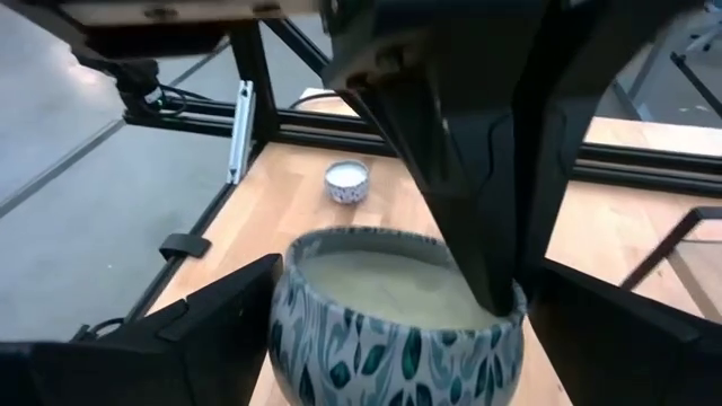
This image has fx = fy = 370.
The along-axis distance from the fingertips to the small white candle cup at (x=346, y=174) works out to 0.38 m.
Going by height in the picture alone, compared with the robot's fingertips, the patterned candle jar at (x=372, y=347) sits lower.
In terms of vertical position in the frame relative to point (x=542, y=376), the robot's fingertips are further up.
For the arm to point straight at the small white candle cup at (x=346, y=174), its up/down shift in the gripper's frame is 0.08 m down.
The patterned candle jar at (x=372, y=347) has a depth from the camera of 0.07 m.
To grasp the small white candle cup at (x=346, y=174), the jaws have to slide left.
